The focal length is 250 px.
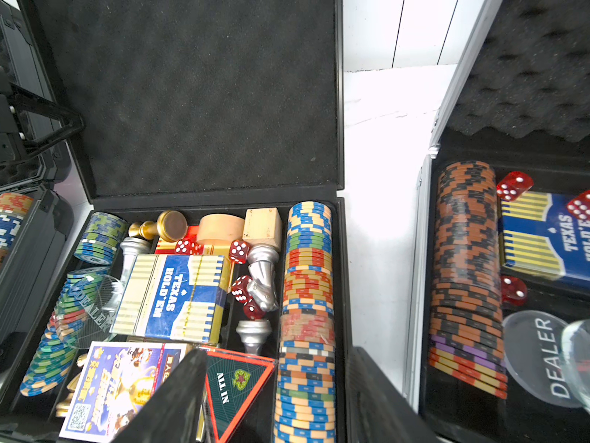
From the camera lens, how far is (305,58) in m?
0.215

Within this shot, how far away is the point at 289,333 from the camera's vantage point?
17.3 centimetres

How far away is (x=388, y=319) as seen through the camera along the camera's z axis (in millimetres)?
213

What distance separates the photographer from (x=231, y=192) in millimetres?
255

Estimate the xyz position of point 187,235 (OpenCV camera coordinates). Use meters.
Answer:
(-0.114, 0.014, 0.254)

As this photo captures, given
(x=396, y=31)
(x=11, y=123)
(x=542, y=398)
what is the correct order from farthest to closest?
(x=396, y=31) > (x=11, y=123) > (x=542, y=398)

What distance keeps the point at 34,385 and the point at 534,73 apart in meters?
0.424

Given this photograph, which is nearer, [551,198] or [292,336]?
[292,336]

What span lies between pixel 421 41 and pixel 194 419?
16.99 inches

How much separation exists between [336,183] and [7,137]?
0.276 metres

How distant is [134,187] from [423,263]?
0.985 feet

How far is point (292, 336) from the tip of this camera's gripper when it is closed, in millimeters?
79

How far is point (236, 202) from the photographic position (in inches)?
10.09

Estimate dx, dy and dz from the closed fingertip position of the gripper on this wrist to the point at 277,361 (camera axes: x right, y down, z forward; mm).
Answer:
(-6, 40, 76)

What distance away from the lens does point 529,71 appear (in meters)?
0.175

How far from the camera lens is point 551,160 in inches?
8.43

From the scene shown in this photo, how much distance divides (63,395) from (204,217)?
172 millimetres

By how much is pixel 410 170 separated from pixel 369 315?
0.512ft

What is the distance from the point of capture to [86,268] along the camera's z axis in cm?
24.4

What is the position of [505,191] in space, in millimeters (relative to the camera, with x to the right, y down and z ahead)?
(171, -23, 216)

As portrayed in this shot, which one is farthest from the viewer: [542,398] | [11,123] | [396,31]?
[396,31]

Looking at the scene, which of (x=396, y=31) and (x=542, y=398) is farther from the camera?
(x=396, y=31)

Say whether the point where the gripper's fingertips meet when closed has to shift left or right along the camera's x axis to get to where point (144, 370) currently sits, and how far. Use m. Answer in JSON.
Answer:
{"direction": "left", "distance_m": 0.102}

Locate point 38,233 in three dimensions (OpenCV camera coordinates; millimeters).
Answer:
(-300, 13, 267)

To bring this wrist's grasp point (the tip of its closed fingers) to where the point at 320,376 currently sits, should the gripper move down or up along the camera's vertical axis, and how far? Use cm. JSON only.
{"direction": "down", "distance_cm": 4.0}

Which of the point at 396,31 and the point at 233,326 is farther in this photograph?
the point at 396,31

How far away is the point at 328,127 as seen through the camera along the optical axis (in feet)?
0.766
